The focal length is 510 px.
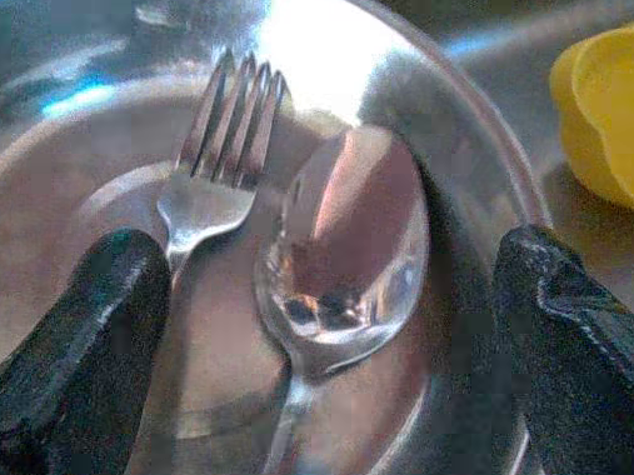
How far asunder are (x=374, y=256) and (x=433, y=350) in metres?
0.027

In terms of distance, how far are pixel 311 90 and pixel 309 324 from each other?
0.219ft

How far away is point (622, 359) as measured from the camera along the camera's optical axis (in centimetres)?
6.6

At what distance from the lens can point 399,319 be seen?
117mm

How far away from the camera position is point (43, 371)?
0.063 metres

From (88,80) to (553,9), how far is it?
343mm

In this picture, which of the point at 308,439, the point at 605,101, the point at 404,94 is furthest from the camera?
the point at 605,101

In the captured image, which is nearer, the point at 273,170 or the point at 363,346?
the point at 363,346

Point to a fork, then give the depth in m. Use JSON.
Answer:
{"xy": [220, 154], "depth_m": 0.136}

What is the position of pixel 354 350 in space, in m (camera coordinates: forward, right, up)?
(0.115, 0.008, -0.026)

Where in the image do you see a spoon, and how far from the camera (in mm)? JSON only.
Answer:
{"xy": [342, 255], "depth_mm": 119}

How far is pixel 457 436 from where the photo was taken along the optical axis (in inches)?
4.18

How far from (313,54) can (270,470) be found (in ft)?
0.346

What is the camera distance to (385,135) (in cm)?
13.2

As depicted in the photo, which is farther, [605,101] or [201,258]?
[605,101]

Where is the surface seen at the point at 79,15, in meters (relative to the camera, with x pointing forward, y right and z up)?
(0.133, -0.063, 0.059)

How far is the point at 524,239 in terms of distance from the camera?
0.094m

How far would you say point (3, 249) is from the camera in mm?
127

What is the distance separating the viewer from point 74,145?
13.9 cm
